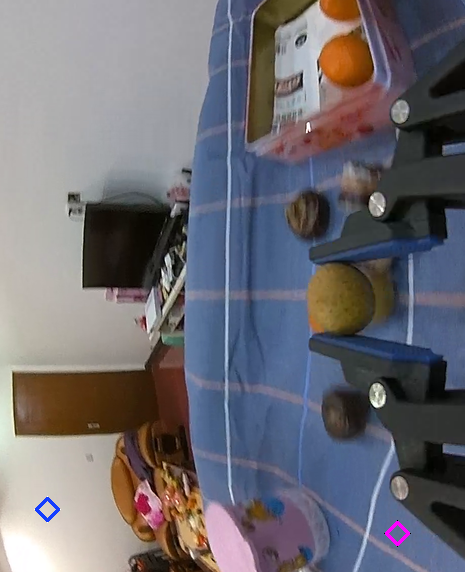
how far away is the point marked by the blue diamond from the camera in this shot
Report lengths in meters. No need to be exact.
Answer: about 2.7 meters
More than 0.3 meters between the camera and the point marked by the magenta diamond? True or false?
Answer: false
